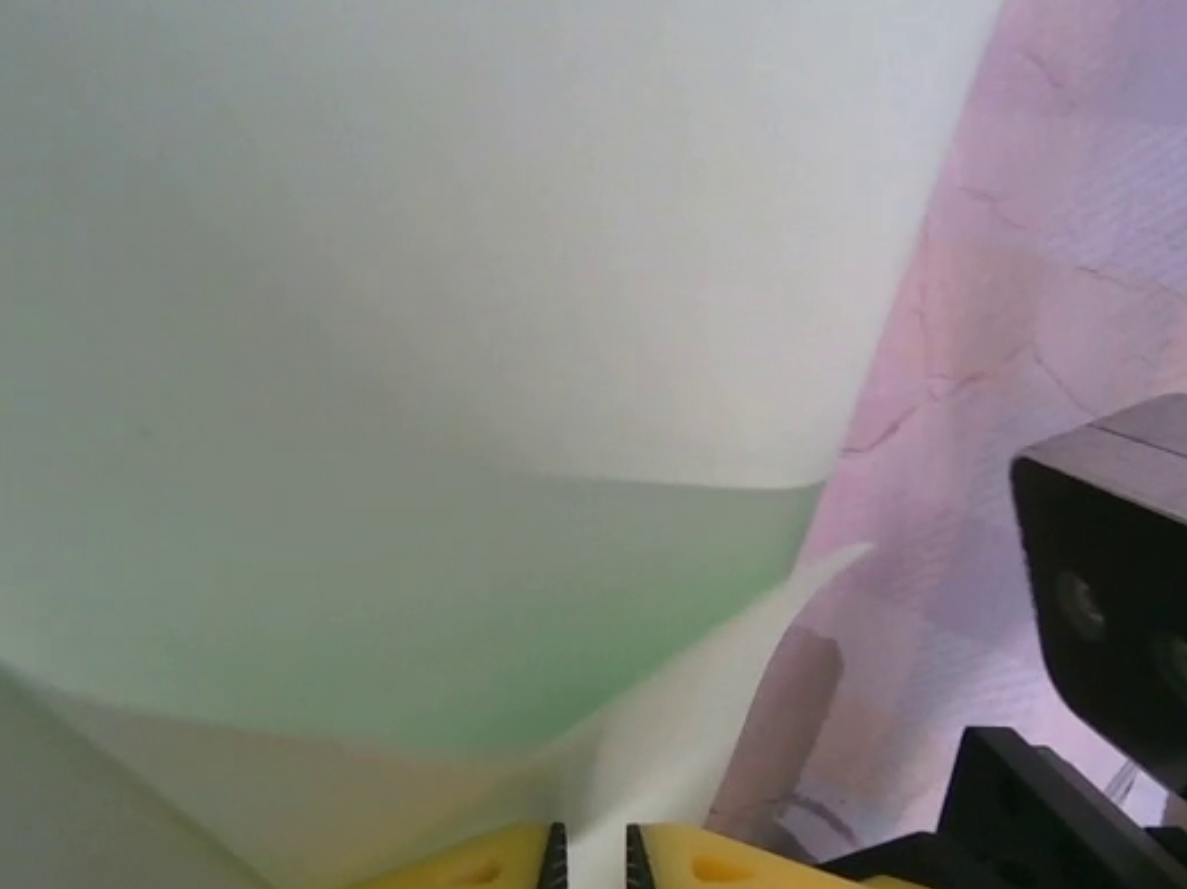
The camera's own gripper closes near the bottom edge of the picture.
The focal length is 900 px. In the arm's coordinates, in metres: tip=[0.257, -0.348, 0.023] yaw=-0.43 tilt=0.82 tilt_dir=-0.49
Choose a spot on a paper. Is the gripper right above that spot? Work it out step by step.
Paper: pixel (371, 321)
Spot straight below the gripper: (562, 845)
Error right in the image ≈ -0.015 m
Error up in the image ≈ 0.059 m
Image right, in the arm's axes = (cos(yaw), sin(yaw)) = (cos(-0.43), sin(-0.43)) = (0.909, -0.417)
Image up, in the arm's axes = (-sin(yaw), cos(yaw)) = (0.417, 0.909)
Move = error right * image right + error up * image up = -0.015 * (0.909, -0.417) + 0.059 * (0.417, 0.909) = (0.011, 0.060) m
New position = tip + move = (0.257, -0.348) + (0.011, 0.060) = (0.268, -0.288) m
Distance to move = sqrt(0.011^2 + 0.060^2) = 0.061 m
Lined up (within 0.02 m)? 0.061 >= 0.02, so no
